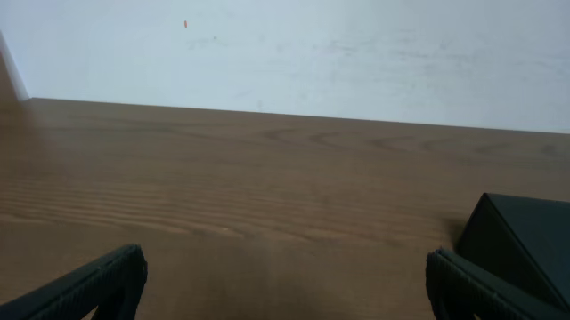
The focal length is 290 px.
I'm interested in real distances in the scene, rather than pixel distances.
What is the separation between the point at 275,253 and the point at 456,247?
20.6 centimetres

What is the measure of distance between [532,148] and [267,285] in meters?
0.586

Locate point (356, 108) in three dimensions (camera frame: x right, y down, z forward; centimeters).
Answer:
(14.1, -10.7, 58.8)

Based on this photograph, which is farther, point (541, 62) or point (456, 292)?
point (541, 62)

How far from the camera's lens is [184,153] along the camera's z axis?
0.459 metres

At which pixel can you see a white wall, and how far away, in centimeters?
(312, 53), 53.1 centimeters

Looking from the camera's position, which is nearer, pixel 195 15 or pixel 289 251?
pixel 289 251

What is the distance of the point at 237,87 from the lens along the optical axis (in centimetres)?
57.5

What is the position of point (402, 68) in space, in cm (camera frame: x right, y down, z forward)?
(21.6, -17.2, 54.0)

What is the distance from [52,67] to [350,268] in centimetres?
67.6

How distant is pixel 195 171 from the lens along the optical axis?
1.382 ft

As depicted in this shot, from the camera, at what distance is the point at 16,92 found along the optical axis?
58.3cm

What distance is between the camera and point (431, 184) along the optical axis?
0.429 metres

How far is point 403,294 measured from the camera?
0.896ft

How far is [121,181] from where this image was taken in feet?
1.281

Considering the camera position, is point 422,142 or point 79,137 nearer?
point 79,137

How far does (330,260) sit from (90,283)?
26.2cm

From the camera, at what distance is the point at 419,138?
0.557 metres
